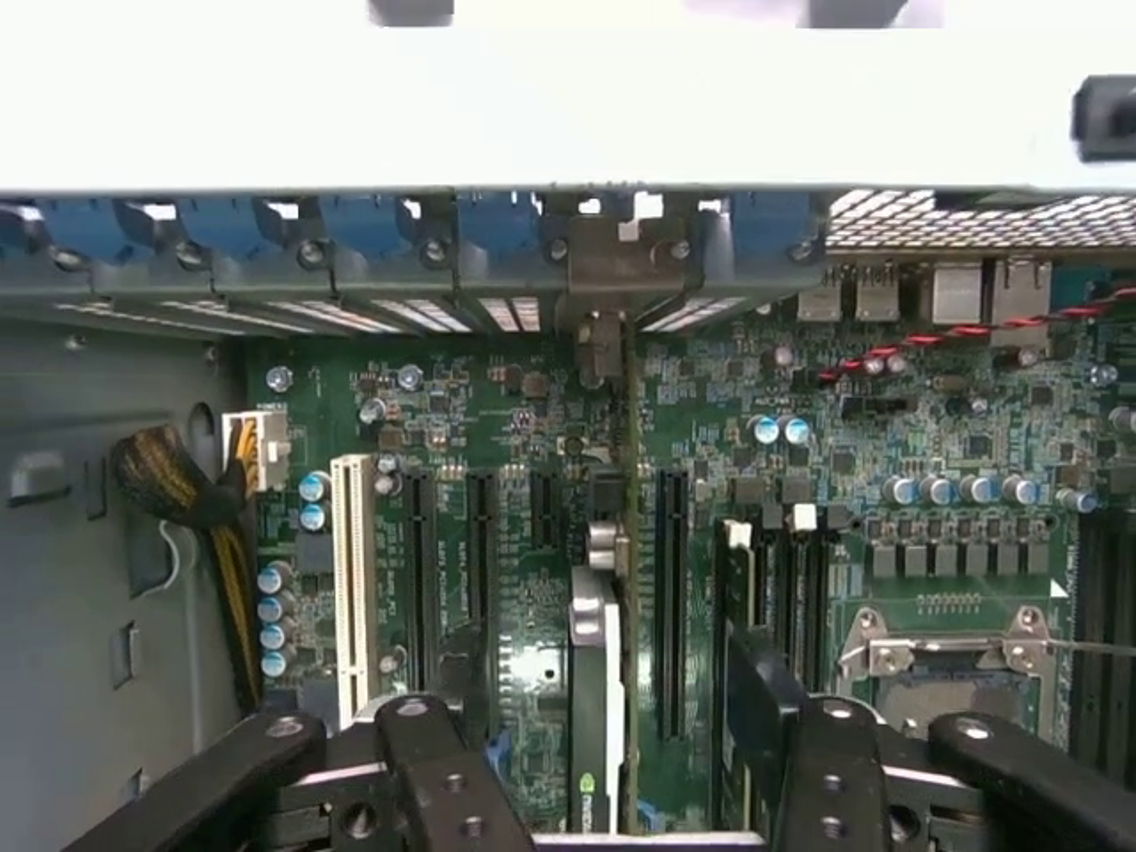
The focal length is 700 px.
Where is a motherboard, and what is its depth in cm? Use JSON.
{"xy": [854, 480], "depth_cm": 23.1}
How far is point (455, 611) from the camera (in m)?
0.231
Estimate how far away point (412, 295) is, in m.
0.124
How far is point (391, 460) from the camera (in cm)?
21.8
